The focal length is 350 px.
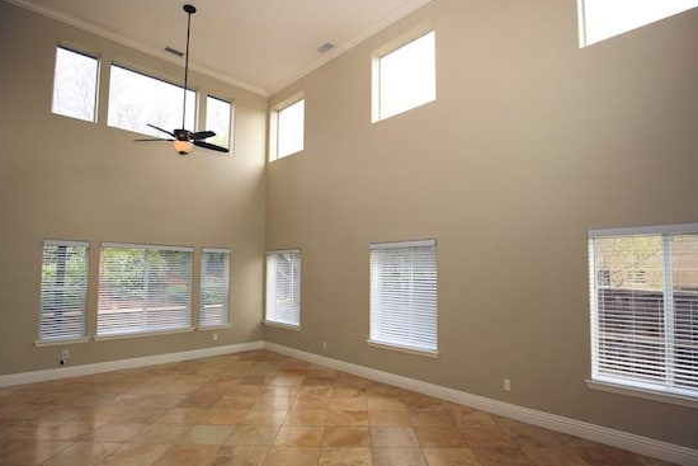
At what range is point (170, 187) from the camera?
6411 millimetres

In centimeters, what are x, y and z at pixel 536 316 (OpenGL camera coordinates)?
(198, -89, -363)

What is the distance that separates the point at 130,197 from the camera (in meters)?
5.98

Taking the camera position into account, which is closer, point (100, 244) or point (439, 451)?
point (439, 451)

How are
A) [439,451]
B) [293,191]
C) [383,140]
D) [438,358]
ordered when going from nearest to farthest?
[439,451] < [438,358] < [383,140] < [293,191]

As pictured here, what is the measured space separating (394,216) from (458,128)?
1454 millimetres

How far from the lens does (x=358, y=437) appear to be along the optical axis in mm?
3366

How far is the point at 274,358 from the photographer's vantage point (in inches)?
254

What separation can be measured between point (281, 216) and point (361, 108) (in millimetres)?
2687

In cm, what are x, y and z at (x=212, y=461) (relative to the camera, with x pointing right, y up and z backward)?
(-115, -194, -294)

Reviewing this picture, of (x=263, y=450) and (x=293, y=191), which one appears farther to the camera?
(x=293, y=191)

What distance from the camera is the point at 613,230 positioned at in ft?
10.6

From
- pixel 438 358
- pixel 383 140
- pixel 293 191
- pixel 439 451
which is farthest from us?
pixel 293 191

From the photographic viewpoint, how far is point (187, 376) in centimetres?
535

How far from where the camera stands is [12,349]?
4.87 meters

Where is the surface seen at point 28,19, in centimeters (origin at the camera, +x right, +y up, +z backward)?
(-456, 303, -529)

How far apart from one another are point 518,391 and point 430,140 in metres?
3.22

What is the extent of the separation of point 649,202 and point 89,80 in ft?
25.2

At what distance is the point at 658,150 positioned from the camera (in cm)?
304

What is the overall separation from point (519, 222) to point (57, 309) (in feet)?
21.2

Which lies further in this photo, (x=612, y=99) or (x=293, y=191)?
(x=293, y=191)

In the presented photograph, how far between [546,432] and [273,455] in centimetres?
265

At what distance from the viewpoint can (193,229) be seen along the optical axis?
21.7ft
